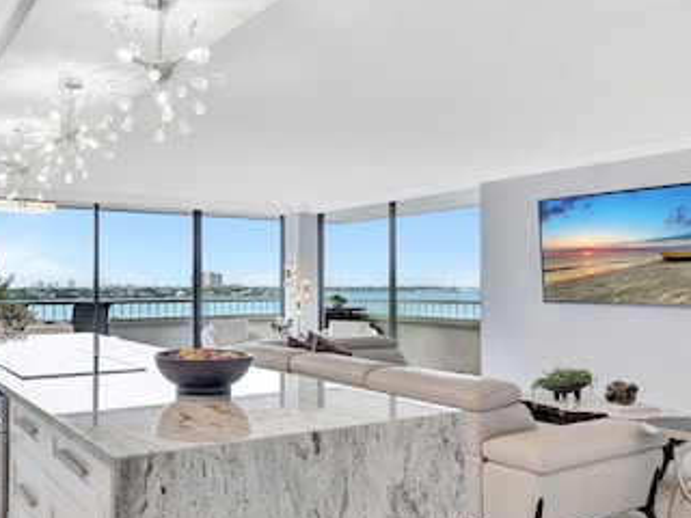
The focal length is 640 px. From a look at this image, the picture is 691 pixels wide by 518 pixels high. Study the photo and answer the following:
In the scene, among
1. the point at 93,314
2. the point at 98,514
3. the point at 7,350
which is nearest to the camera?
the point at 98,514

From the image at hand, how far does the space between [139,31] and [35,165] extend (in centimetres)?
344

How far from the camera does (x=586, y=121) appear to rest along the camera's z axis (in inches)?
191

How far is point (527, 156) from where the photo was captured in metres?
6.06

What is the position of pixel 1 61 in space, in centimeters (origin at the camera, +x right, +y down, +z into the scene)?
(-164, -95, 280)

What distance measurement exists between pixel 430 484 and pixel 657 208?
4559 mm

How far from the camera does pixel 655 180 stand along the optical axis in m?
5.90

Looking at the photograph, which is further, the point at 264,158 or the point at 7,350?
the point at 264,158

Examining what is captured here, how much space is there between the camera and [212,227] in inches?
361

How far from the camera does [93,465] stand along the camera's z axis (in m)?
1.48

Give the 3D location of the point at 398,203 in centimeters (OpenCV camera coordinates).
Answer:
(61, -71, 857)

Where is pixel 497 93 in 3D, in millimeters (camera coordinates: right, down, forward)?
(855, -978, 4063)

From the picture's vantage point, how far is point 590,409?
4.43 metres

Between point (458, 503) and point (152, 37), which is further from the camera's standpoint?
point (152, 37)

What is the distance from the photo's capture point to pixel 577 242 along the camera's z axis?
6.34m

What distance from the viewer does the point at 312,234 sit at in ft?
32.1

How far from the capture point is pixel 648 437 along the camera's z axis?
3429mm

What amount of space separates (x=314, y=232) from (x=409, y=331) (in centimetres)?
215

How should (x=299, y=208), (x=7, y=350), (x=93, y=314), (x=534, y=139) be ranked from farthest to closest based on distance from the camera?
(x=299, y=208) > (x=93, y=314) > (x=534, y=139) > (x=7, y=350)

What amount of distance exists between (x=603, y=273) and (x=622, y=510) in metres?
3.05

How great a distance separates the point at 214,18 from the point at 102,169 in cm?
411

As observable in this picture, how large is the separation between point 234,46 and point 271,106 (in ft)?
3.44

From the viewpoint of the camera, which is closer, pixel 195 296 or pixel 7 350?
pixel 7 350
